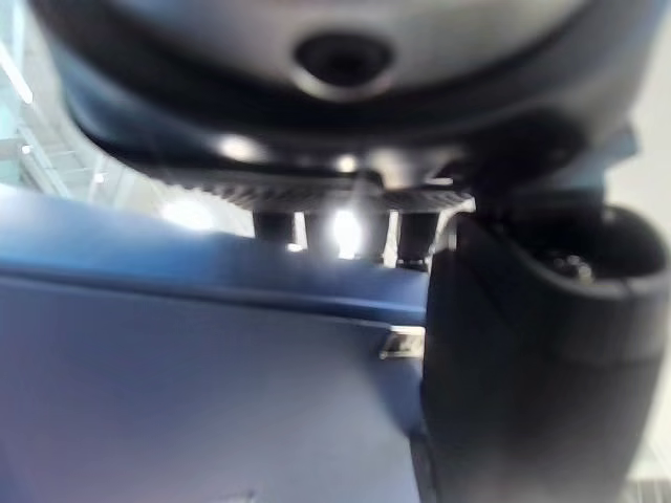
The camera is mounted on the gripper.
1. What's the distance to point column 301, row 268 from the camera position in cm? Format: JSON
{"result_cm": 7.4}
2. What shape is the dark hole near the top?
Round
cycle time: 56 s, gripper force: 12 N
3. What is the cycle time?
The cycle time is 56 seconds.
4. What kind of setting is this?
It looks like a brightly lit indoor space with pale walls.
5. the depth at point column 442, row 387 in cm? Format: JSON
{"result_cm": 6.8}
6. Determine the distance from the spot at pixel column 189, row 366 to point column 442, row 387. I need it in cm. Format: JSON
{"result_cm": 5.5}
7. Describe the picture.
A blurry close-up shows a rounded dark part with a hole at the top, a bluish flat panel at the lower left and a black rounded part on the right, with bright lights behind.
